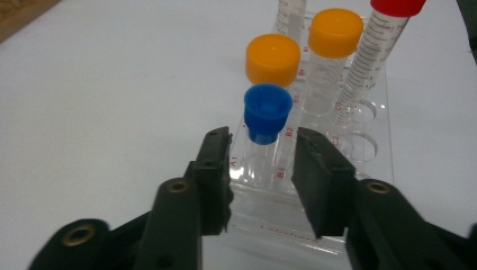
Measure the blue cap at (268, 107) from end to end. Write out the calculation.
Real size ≈ 2.1 cm
Edge pixels: (268, 83), (268, 143)
Apparent size = 143 − 83 = 60 px
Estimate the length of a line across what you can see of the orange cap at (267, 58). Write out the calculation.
Real size ≈ 1.9 cm
Edge pixels: (247, 57), (298, 61)
Apparent size = √((298 − 247)² + (61 − 57)²) = 51 px
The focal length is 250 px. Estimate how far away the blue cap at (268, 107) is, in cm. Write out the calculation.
Distance = focal length × real size ÷ apparent size = 250 × 2.1 ÷ 60 = 8.8 cm
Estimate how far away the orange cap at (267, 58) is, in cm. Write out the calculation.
Distance = focal length × real size ÷ apparent size = 250 × 1.9 ÷ 51 = 9.3 cm
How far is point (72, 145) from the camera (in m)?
0.220
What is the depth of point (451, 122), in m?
0.210
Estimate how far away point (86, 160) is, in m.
0.210
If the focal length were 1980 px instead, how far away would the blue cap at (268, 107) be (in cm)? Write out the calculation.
Distance = focal length × real size ÷ apparent size = 1980 × 2.1 ÷ 60 = 69.3 cm
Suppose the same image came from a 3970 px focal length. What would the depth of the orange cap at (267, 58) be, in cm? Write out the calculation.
Distance = focal length × real size ÷ apparent size = 3970 × 1.9 ÷ 51 = 147.9 cm
